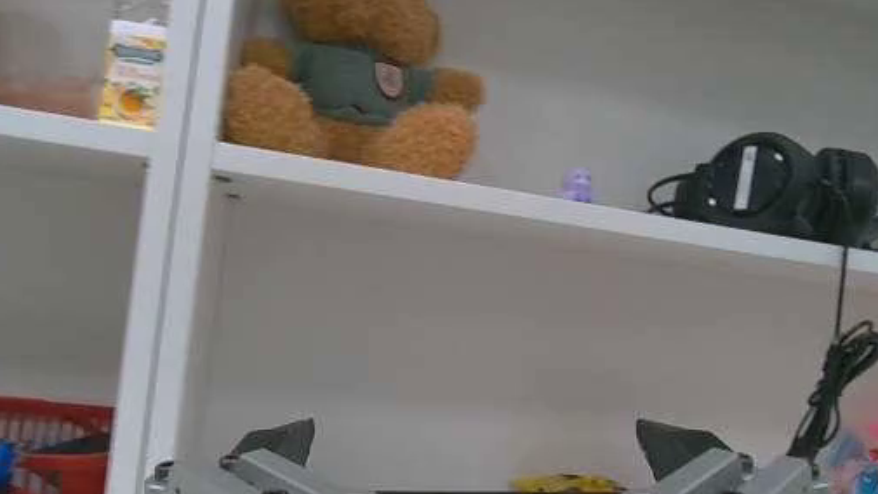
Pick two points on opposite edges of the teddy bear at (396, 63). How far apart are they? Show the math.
Physical size ≈ 20.5 cm
Edges: (253, 39), (479, 77)
Size in pixels = √((479 − 253)² + (77 − 39)²) = 229 px
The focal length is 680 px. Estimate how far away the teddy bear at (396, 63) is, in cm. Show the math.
Distance = focal length × physical size / size in pixels = 680 × 20.5 / 229 = 60.9 cm
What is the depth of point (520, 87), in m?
0.753
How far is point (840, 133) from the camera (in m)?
0.863
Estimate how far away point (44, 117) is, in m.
0.418
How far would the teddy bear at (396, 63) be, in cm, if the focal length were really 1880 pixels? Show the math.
Distance = focal length × physical size / size in pixels = 1880 × 20.5 / 229 = 168.3 cm
